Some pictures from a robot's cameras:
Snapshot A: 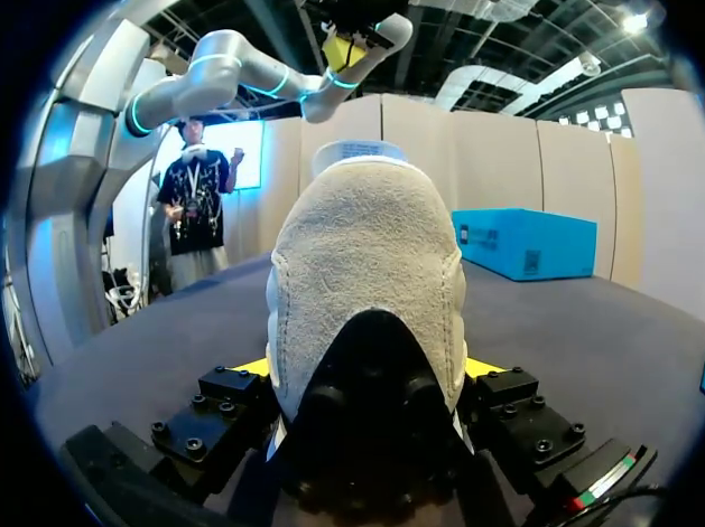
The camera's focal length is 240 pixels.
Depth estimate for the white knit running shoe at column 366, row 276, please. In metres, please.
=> 0.078m.
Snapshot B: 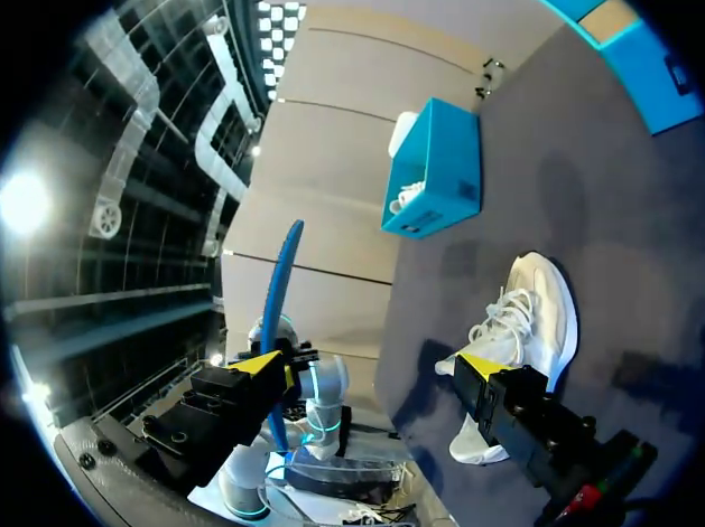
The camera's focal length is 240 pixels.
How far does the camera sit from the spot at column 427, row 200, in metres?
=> 0.467m.
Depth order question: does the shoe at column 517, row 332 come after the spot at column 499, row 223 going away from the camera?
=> No.
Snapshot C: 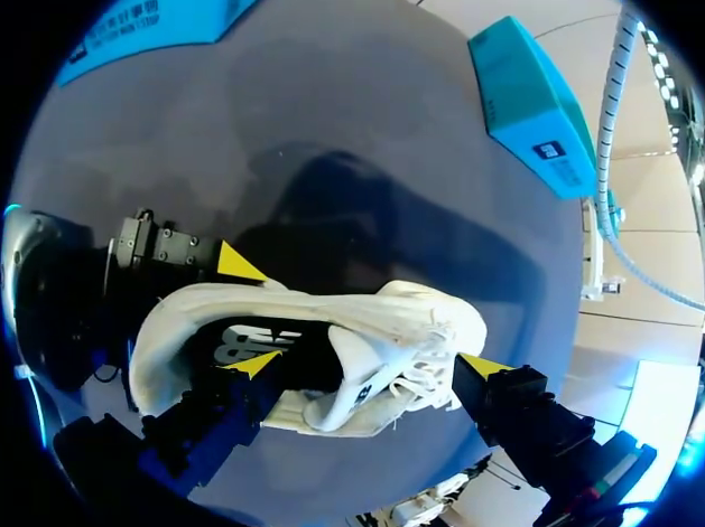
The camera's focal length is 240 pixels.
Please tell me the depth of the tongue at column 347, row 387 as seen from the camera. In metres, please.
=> 0.085m.
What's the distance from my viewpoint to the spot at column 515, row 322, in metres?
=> 0.324m.
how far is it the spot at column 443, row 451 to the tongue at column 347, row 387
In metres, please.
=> 0.352m.
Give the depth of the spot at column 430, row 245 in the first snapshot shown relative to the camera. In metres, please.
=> 0.083m.
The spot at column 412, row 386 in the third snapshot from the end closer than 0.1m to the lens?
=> Yes.
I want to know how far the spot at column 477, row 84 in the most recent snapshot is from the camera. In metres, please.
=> 0.294m.
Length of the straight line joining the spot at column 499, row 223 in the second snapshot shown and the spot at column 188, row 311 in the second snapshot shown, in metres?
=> 6.626m.
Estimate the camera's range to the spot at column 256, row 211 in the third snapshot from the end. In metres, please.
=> 1.974m.
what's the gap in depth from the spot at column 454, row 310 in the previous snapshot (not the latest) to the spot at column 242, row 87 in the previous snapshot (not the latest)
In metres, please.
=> 3.808m.
